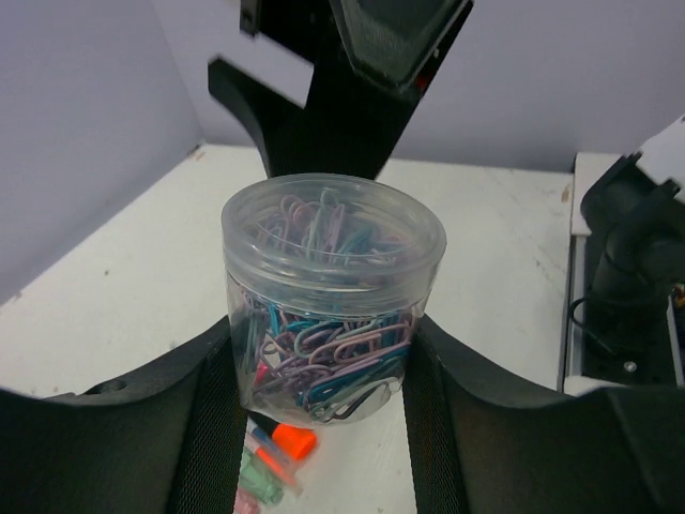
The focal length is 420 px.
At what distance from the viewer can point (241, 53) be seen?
29.10 inches

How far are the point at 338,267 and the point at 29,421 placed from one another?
53 millimetres

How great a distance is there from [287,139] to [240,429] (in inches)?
4.78

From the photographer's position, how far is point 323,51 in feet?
0.575

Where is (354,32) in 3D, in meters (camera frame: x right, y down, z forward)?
(0.001, -0.044, 0.081)

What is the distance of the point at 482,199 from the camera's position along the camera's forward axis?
1.945 feet

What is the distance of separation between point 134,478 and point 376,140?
0.165 metres

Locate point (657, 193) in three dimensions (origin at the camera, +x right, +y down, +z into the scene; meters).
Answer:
(0.232, -0.050, 0.311)

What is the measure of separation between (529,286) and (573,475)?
45.3 centimetres

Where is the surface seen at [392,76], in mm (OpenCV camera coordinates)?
(9, -36, 82)

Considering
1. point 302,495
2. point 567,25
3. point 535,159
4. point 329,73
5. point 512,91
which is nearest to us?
point 329,73

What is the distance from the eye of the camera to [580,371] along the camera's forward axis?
0.370 metres

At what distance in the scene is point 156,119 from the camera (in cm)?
79.8

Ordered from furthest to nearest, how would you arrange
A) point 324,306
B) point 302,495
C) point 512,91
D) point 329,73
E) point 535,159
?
point 535,159, point 512,91, point 302,495, point 329,73, point 324,306

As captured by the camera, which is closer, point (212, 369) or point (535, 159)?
point (212, 369)

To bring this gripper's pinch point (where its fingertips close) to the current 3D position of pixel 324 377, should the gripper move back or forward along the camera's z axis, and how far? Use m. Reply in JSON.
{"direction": "back", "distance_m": 0.052}

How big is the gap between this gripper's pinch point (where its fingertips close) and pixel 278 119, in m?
0.100

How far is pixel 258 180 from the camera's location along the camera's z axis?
0.726 meters

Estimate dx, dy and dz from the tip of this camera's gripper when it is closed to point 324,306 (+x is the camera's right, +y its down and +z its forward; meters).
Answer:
(0.003, -0.015, -0.063)

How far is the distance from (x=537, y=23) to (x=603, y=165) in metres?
0.217

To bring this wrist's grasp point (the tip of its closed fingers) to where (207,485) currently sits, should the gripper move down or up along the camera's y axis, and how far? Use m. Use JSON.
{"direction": "down", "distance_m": 0.025}

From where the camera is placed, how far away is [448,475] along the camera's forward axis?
3.31 inches

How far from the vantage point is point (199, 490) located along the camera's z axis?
0.086 meters

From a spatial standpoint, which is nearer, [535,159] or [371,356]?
[371,356]

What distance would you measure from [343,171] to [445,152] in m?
0.565

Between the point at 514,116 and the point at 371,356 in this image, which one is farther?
the point at 514,116

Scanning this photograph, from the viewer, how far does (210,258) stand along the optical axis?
1.917 ft
